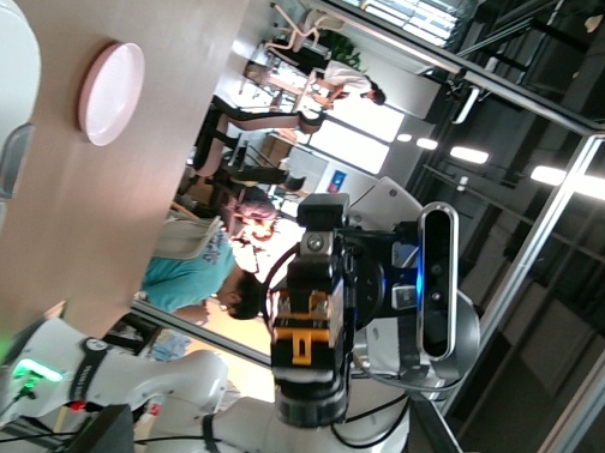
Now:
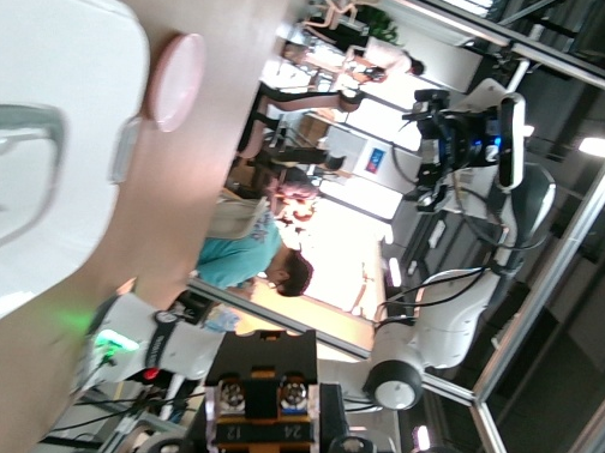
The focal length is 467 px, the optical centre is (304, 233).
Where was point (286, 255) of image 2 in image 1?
[239, 278]
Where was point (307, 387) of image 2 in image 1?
moved
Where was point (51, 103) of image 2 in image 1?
out of view
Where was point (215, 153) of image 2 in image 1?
[161, 170]
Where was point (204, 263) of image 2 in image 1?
[152, 284]
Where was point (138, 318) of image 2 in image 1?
[64, 346]
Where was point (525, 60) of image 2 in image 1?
[476, 88]
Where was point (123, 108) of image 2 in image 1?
[9, 114]
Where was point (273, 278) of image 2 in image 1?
[224, 301]
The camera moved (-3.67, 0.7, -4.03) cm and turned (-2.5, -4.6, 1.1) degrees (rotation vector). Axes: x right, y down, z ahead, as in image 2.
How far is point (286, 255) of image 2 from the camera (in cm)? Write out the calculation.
In image 1: (239, 278)
Lens distortion: small
Without the rotation = (239, 278) rotated by (2.5, 4.6, -1.1) degrees = (278, 258)
Shift in x = 278 - 286 = -8 px, too small to triangulate
Estimated depth ≈ 211.8 cm
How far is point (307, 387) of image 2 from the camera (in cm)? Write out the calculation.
In image 1: it moved, so can't triangulate
Estimated depth ≈ 12.1 cm
